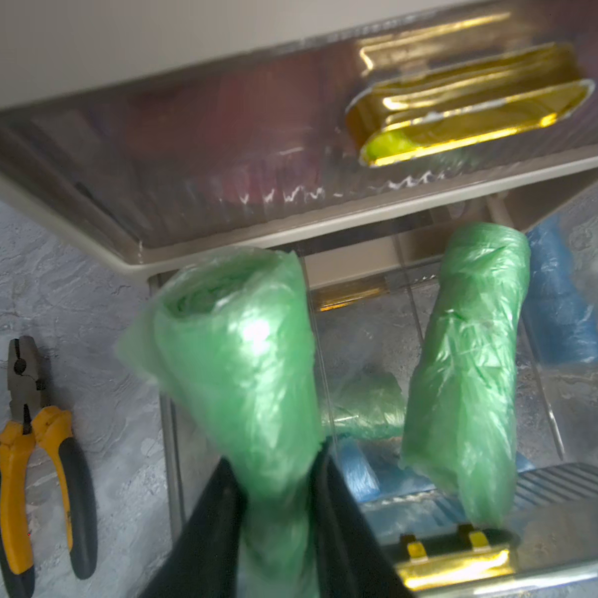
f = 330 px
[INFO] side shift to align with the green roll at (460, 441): 7 cm right
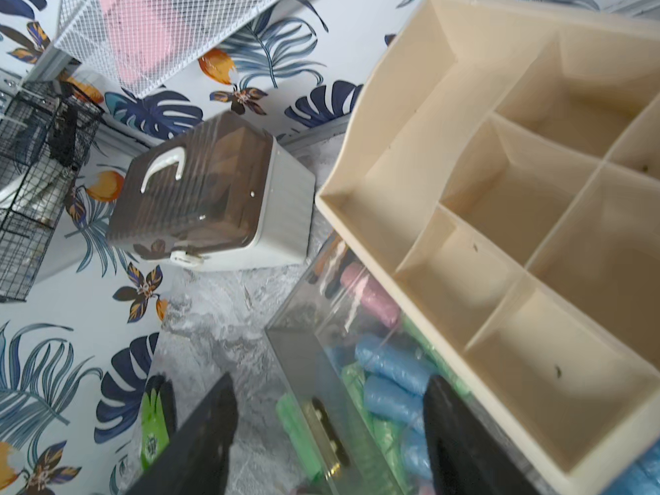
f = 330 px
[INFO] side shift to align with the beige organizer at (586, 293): 12 cm right
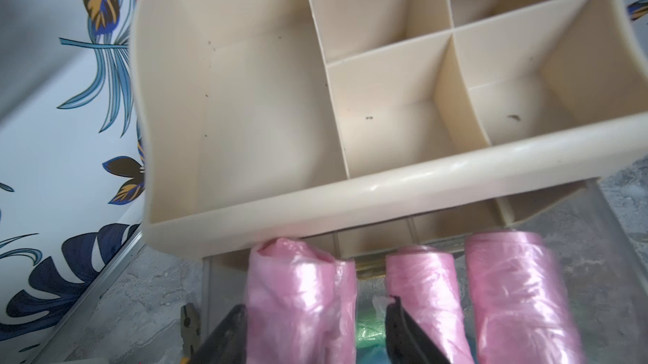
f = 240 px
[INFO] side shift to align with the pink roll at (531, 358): 9 cm right
